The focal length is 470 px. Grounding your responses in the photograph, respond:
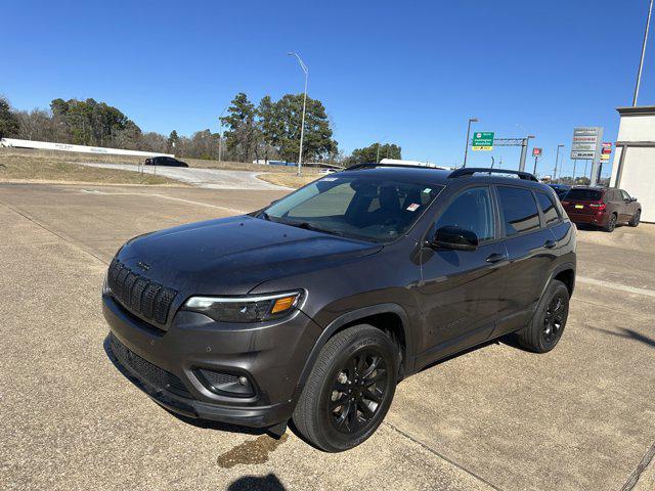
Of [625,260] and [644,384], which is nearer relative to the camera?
[644,384]

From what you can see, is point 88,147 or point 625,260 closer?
point 625,260

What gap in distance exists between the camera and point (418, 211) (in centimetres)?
339

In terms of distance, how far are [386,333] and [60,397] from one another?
2.24 meters

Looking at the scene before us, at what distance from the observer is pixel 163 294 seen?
251 centimetres

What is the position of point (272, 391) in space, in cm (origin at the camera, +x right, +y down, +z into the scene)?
(-28, 75, 238)

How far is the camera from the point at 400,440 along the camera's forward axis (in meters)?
2.98

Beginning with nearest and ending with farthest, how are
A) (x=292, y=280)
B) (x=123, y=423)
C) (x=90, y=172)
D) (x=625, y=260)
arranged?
(x=292, y=280) → (x=123, y=423) → (x=625, y=260) → (x=90, y=172)

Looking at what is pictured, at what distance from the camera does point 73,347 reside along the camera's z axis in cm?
393

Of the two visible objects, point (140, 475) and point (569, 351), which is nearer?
point (140, 475)

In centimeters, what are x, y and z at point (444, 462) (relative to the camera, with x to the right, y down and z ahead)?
(70, 130, 279)

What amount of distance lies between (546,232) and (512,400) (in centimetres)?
174

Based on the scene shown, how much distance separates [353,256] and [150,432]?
64.6 inches

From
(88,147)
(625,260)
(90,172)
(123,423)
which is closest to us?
(123,423)

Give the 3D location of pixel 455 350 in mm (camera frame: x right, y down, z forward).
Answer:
(979, 800, 3545)

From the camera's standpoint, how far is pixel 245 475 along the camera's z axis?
8.29 ft

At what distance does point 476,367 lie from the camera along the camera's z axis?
4234 millimetres

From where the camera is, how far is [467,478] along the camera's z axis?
266 centimetres

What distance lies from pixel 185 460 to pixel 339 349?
1.06 meters

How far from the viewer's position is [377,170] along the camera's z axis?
171 inches

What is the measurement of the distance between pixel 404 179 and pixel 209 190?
24750mm

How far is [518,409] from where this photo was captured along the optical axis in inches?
139

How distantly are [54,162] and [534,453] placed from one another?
37.6 m
